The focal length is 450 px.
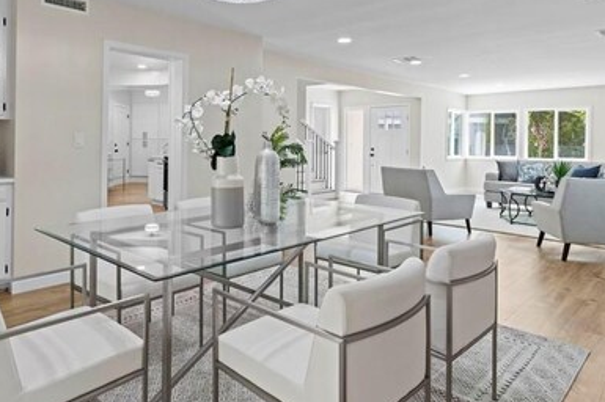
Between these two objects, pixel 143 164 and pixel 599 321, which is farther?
pixel 143 164

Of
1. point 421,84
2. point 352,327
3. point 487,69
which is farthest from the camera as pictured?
point 421,84

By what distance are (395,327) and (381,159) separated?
965 cm

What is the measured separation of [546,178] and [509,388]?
644 cm

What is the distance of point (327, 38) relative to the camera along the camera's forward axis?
5.44 m

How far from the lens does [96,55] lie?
12.1 feet

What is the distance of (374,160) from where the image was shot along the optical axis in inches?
439

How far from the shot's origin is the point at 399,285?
5.15 ft

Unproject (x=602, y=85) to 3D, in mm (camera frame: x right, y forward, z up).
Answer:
(6142, 10077, 2457)

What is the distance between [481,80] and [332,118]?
350 centimetres

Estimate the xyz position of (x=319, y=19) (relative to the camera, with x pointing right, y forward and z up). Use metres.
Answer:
(0.17, 4.57, 1.88)

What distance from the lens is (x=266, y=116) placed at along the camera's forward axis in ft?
21.4

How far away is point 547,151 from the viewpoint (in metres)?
11.0

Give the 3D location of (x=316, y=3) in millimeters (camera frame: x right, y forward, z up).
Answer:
(123, 4024, 1807)

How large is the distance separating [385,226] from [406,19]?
2703 millimetres

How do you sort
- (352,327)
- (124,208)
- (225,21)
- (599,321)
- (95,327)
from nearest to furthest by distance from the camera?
(352,327) < (95,327) < (124,208) < (599,321) < (225,21)

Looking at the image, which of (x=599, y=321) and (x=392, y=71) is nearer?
(x=599, y=321)

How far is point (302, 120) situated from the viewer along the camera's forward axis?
778 cm

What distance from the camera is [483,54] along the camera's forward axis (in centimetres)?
647

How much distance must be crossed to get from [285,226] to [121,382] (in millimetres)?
1103

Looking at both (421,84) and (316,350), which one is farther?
(421,84)

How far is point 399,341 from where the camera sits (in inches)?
64.4

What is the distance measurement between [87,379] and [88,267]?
89cm
